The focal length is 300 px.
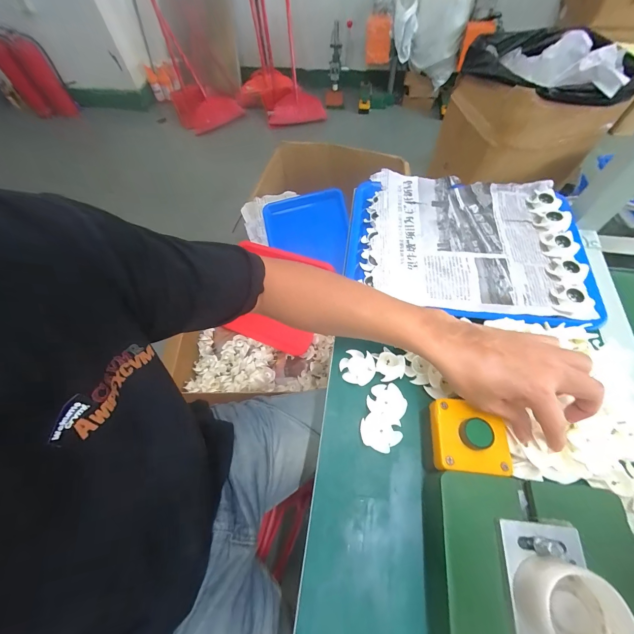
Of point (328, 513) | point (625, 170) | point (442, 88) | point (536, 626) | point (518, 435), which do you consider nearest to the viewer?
point (536, 626)

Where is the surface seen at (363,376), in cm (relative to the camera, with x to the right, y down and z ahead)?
(5.7, 7.4, 37.5)

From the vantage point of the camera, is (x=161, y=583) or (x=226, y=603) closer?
(x=161, y=583)

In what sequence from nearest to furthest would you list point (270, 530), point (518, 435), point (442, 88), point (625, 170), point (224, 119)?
point (518, 435) → point (625, 170) → point (270, 530) → point (442, 88) → point (224, 119)

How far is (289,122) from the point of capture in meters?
2.06

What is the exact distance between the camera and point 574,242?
42.7 centimetres

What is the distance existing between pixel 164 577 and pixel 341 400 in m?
0.27

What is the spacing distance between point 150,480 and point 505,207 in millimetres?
611

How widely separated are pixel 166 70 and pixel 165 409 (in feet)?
8.81

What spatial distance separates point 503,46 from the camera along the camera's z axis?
44.84 inches

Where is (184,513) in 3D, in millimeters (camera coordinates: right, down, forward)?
(-149, 220, 337)

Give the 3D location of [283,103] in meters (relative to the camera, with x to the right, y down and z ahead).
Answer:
(-0.214, -1.378, 1.940)

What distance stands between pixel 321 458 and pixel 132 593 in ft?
0.73

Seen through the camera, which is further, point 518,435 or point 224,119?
point 224,119

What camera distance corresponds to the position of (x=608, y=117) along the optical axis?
3.374 feet

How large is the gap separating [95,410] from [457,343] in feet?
0.98

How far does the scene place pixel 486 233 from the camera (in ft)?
1.49

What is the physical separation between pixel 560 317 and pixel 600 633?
0.989ft

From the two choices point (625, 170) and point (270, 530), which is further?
point (270, 530)

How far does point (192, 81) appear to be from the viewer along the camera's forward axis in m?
2.01

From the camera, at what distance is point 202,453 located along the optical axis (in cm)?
35.4

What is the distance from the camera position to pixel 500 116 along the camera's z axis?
1.11 metres

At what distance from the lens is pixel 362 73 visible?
2.02 meters
